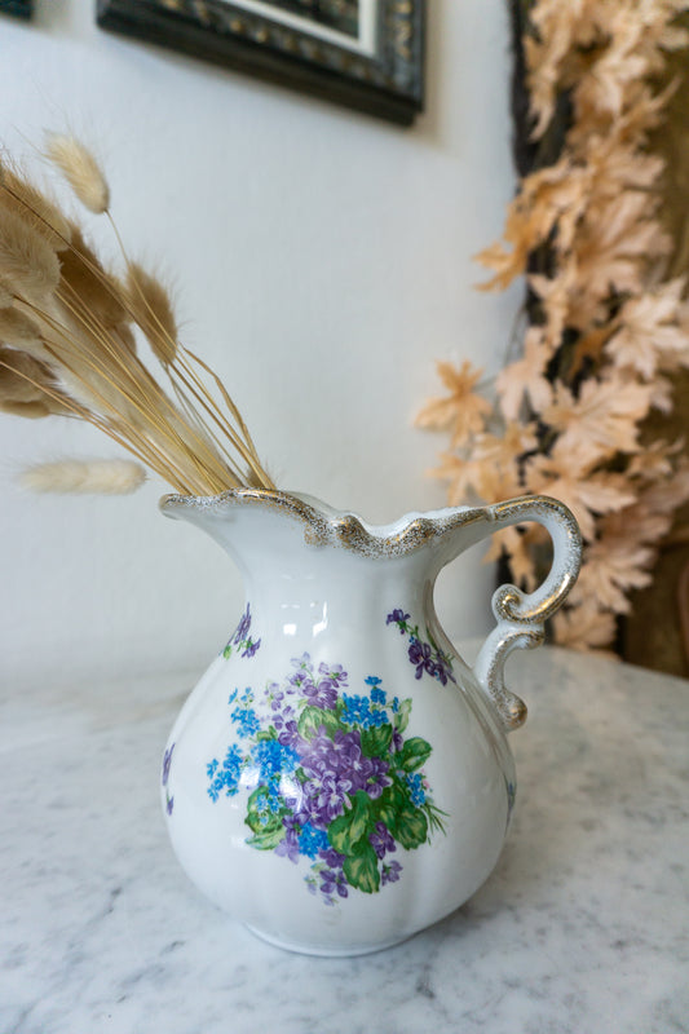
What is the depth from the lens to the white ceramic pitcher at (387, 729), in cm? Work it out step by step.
Edge pixels: (311, 498), (311, 954)
Real size across the view ~ 21.9 cm
Size in the image = 954 - 498 = 456 px
Focal length ~ 650 px
Depth = focal length * real size / size in the image = 650 * 21.9 / 456 = 31.2 cm
